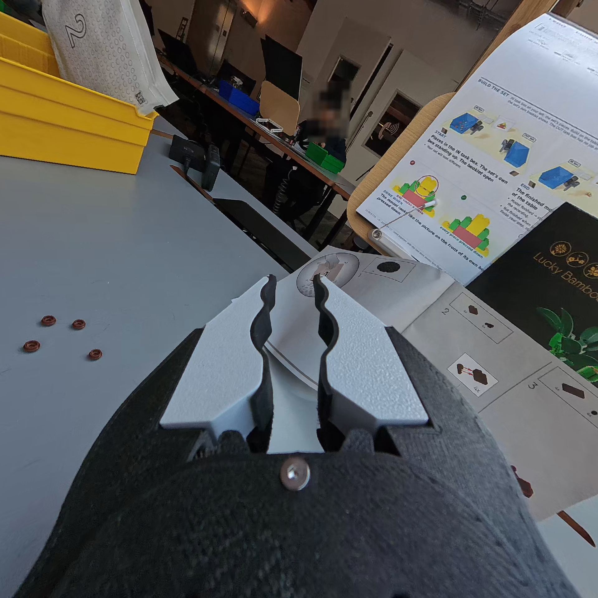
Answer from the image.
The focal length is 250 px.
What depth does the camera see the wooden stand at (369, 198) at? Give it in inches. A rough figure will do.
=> ~15 in.
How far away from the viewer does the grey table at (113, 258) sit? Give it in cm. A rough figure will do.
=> ~27 cm.
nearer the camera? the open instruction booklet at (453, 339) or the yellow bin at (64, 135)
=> The open instruction booklet.
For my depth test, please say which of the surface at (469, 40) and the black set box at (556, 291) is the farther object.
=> The surface at (469, 40).
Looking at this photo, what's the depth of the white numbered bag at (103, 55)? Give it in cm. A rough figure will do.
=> ~33 cm.
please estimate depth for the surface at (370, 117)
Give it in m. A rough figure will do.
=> ~3.99 m.
